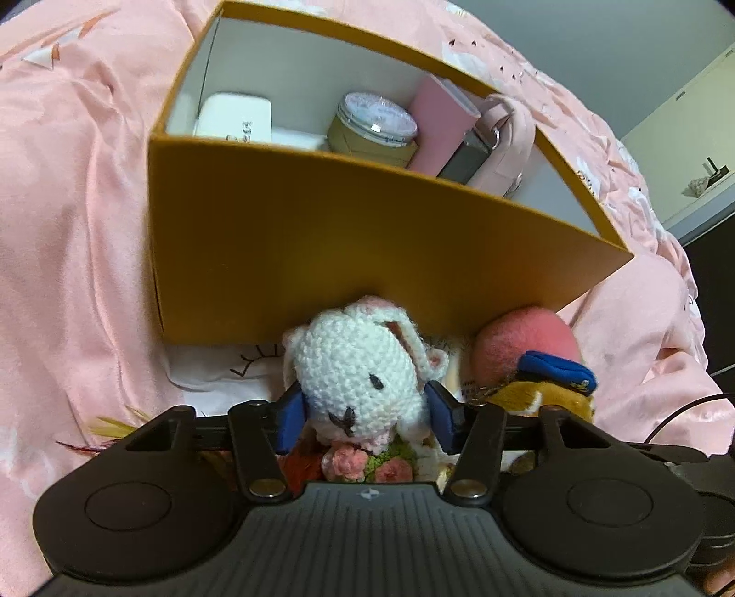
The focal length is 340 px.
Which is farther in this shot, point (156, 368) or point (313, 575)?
point (156, 368)

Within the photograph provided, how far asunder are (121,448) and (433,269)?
136 mm

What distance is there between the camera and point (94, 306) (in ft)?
0.429

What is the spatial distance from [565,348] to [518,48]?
6.969 feet

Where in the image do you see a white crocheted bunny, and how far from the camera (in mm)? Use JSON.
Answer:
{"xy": [359, 368], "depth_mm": 125}

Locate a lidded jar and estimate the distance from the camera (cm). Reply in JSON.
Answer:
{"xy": [375, 124], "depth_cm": 24.1}

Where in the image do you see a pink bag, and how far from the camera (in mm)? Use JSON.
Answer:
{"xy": [506, 138], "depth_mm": 254}

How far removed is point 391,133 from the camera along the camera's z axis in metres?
0.244

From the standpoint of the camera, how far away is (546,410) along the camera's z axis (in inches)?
3.52

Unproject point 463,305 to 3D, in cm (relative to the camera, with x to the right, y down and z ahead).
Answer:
(5.5, -0.1, 19.5)

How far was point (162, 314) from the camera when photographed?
12.8 centimetres

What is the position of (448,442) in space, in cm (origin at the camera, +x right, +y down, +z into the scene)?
(2.6, 4.5, 10.6)

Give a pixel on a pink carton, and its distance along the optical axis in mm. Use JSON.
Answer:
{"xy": [441, 120], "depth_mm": 249}

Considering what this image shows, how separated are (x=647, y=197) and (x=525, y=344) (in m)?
1.019

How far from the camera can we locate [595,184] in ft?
1.523

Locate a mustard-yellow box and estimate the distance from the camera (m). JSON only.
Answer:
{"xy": [368, 239], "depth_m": 0.121}

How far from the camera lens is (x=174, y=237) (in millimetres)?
94

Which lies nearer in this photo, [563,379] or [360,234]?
[360,234]

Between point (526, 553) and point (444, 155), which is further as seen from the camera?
point (444, 155)

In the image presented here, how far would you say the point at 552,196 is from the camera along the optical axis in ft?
0.876

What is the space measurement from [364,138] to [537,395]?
0.702 ft

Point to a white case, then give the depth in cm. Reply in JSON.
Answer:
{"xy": [239, 117], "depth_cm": 21.7}

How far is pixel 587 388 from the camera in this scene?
14.9cm
